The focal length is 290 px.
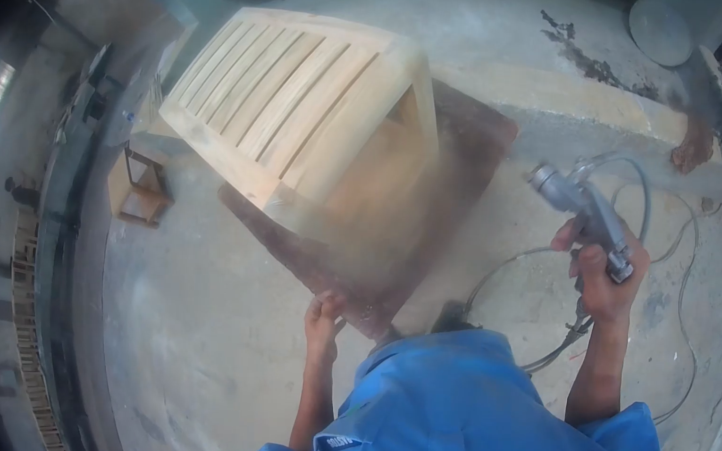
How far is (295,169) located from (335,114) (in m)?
0.081

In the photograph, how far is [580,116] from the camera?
0.845m

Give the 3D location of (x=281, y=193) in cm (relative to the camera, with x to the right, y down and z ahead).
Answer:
(-9.5, -3.8, 33.8)

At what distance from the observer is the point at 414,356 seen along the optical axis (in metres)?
0.416

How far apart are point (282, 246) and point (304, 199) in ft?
1.736

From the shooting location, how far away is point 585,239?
190mm

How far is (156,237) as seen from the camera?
2.000 m

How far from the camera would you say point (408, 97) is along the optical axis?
42.4cm

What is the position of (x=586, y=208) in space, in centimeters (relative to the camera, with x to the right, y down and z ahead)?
(17.1, -1.4, 17.3)

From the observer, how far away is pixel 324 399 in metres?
0.419

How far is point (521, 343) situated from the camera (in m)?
1.133

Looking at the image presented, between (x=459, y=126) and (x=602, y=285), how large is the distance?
700 millimetres

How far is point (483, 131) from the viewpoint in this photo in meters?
0.746

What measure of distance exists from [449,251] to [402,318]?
38.7cm

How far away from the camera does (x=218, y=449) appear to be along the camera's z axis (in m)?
1.472

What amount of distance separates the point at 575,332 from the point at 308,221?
0.440m

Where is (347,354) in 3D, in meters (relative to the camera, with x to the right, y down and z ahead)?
(-0.084, 0.672, 1.409)
